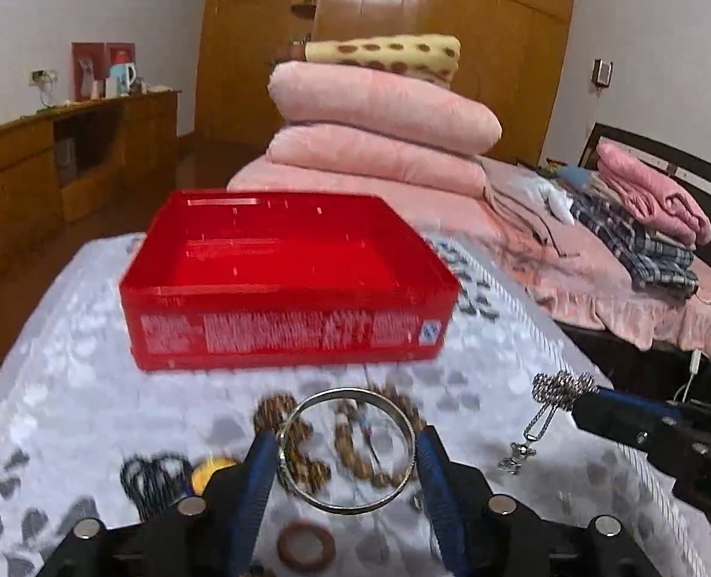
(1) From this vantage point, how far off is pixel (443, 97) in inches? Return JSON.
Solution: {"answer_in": 36.3}
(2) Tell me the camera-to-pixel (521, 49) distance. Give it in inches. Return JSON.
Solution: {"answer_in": 106.4}
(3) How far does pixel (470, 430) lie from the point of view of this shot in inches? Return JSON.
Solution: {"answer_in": 9.4}
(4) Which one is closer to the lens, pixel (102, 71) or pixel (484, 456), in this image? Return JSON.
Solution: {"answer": "pixel (484, 456)"}
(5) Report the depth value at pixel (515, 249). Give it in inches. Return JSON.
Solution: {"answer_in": 34.3}
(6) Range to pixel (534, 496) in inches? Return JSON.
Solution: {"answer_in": 7.6}
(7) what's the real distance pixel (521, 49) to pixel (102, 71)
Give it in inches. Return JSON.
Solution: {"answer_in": 136.5}
